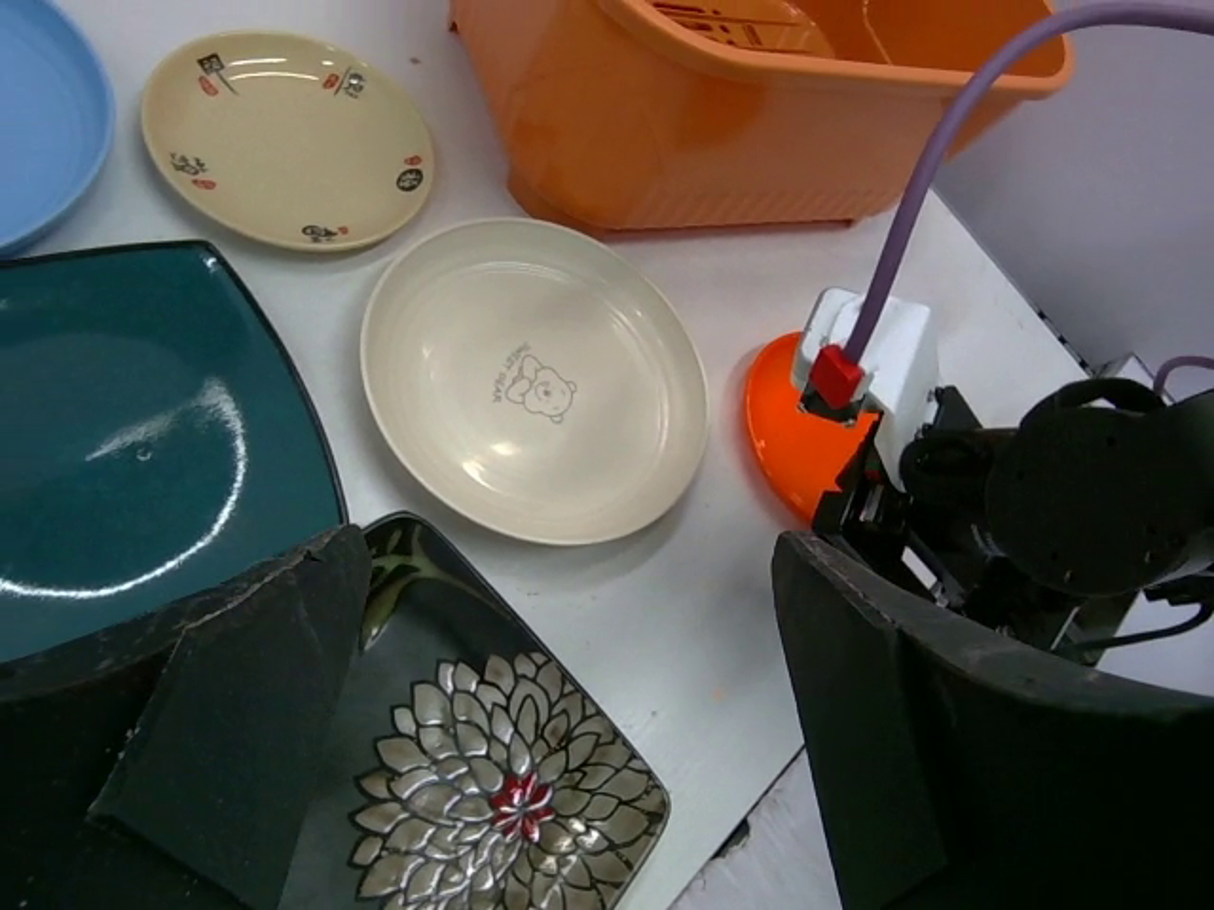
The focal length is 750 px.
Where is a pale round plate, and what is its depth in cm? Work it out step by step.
Location: (537, 389)
Opposite edges: (408, 255), (664, 511)
Apparent span = √((664 − 408)² + (511 − 255)²) = 362 px
Real span ≈ 19.7 cm
Distance = focal length × real span / apparent span = 750 × 19.7 / 362 = 40.8 cm
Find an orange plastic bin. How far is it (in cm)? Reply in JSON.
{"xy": [647, 112], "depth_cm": 37.2}
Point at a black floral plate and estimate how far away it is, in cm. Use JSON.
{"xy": [482, 787], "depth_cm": 32.5}
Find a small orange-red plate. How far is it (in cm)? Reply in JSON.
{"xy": [803, 450], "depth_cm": 48.5}
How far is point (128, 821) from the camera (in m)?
0.08
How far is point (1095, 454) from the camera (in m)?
0.22
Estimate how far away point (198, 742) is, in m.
0.09
